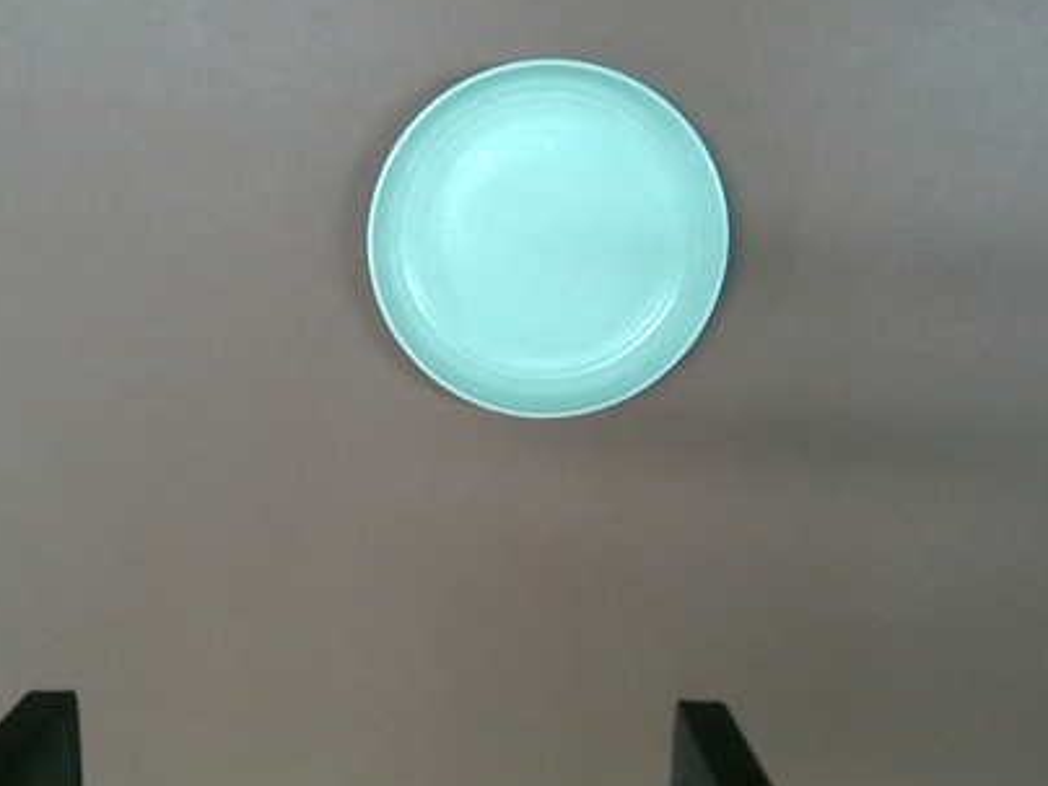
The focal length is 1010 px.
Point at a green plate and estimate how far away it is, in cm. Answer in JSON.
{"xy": [548, 229], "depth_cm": 57.7}
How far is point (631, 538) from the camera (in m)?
0.629
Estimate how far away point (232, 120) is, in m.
0.572
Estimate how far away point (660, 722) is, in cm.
66.2
